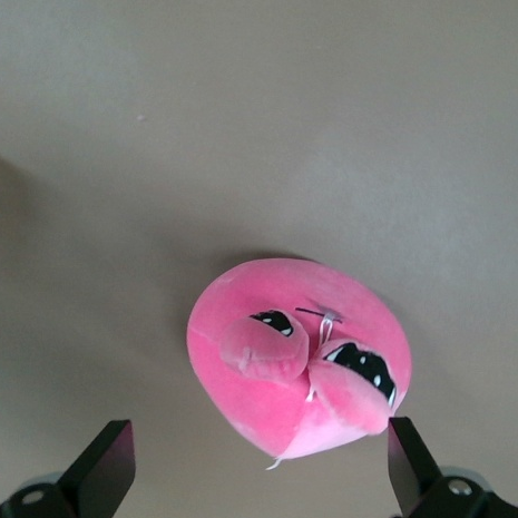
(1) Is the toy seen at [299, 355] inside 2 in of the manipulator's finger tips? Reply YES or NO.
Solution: NO
